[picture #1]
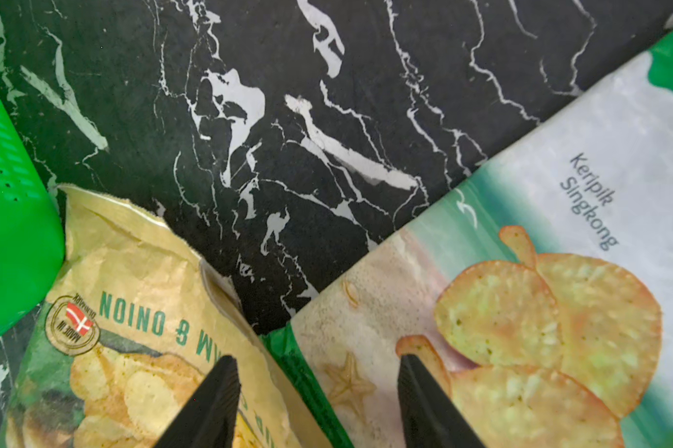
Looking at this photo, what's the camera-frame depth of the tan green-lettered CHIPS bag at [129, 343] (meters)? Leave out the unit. 0.153
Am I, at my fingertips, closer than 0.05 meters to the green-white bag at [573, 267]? No.
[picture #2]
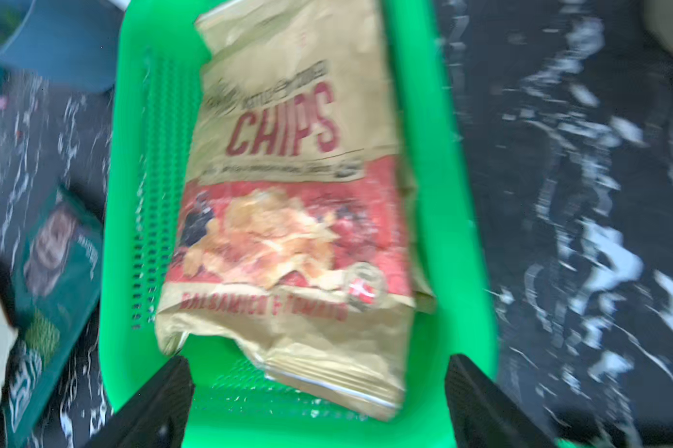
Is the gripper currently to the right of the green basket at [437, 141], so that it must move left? No.
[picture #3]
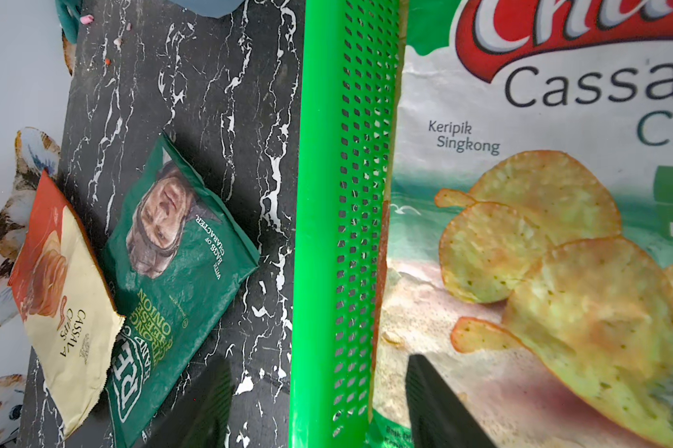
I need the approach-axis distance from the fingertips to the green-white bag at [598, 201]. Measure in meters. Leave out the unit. 0.048
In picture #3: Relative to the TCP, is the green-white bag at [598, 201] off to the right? Yes.
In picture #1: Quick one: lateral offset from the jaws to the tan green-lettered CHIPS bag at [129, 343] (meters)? left by 0.090
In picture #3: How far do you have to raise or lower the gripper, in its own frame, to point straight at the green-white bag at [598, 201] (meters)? up by 0.026
